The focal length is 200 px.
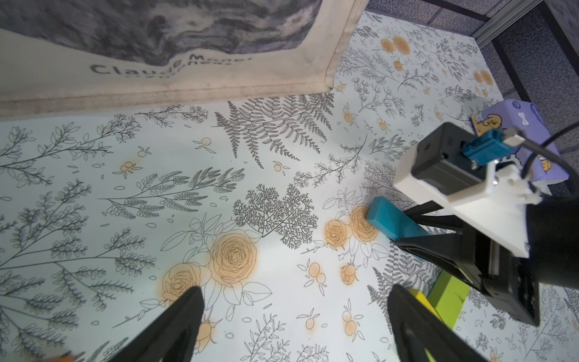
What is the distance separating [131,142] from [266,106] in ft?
0.432

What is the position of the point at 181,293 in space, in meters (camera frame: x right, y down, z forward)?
(-0.085, 0.081, 0.156)

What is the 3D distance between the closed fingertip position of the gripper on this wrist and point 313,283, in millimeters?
109

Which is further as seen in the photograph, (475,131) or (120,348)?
(475,131)

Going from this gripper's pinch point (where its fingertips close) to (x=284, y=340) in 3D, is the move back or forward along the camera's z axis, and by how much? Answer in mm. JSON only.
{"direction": "forward", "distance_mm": 76}

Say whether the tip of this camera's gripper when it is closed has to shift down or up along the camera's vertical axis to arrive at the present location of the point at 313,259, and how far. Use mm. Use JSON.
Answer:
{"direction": "down", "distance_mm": 23}

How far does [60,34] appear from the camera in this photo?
10.2 cm

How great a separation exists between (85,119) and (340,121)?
9.97 inches

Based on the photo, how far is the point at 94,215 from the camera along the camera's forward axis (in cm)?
15.0

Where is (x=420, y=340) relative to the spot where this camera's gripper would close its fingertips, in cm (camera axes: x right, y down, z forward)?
(4.5, 0.3, -2.3)

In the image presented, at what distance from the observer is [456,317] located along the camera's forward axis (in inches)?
8.81

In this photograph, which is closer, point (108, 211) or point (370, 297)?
point (108, 211)

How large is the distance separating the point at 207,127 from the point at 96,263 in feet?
0.427

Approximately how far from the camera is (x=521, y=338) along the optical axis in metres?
0.271

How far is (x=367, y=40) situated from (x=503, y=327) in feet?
1.411

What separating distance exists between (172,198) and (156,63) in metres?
0.096

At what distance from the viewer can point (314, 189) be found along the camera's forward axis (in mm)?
223

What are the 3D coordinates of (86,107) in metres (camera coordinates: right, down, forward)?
(-0.167, -0.055, 0.165)

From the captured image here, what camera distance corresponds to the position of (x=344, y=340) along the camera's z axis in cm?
18.9

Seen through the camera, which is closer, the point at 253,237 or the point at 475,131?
the point at 253,237

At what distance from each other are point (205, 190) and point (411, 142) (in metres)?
0.289

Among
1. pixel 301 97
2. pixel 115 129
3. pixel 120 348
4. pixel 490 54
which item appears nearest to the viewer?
pixel 120 348

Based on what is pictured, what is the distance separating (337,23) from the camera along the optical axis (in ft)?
0.644

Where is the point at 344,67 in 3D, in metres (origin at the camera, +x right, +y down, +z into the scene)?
(0.076, -0.154, 0.297)

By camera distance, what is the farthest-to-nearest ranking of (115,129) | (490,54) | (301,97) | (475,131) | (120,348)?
1. (490,54)
2. (475,131)
3. (301,97)
4. (115,129)
5. (120,348)

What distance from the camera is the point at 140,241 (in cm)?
15.6

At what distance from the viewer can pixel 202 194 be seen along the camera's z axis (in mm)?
181
